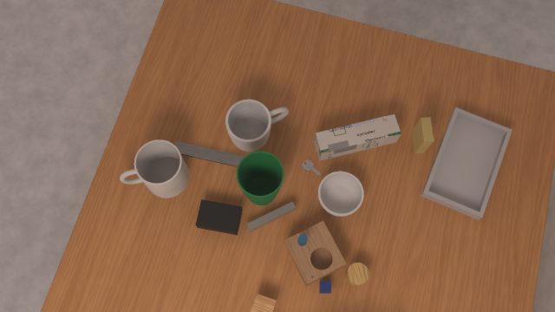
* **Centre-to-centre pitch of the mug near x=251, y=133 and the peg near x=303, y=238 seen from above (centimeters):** 24.1 cm
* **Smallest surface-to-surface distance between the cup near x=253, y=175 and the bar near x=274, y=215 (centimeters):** 1.7 cm
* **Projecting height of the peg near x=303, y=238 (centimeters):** 3.6 cm
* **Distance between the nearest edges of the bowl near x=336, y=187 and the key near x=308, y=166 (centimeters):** 2.3 cm
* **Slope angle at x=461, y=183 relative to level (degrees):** 0 degrees
